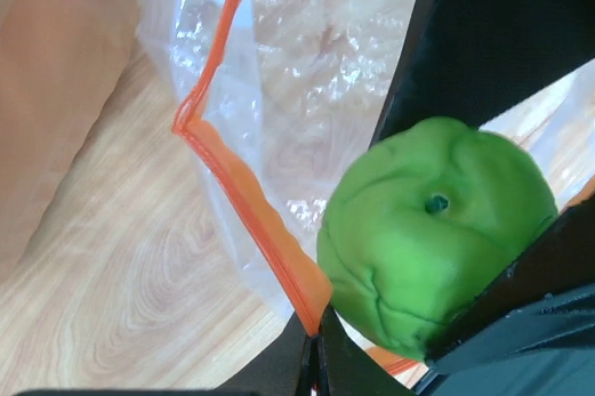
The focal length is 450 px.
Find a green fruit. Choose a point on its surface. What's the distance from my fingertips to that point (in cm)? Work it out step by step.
Where the fingertips would meet: pixel (314, 309), depth ≈ 14.9 cm
Green fruit: pixel (436, 210), depth ≈ 10.3 cm
Forward = object depth − fingertip depth = 10.3 − 14.9 = -4.6 cm
Right of the fingertips ≈ 2.9 cm
Down from the fingertips ≈ -2.9 cm
Straight-line distance = √(forward² + right² + down²) = √((-4.6)² + 2.9² + (-2.9)²) = 6.2 cm
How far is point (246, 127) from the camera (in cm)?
27.0
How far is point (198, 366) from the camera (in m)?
0.286
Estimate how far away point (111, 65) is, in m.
0.213
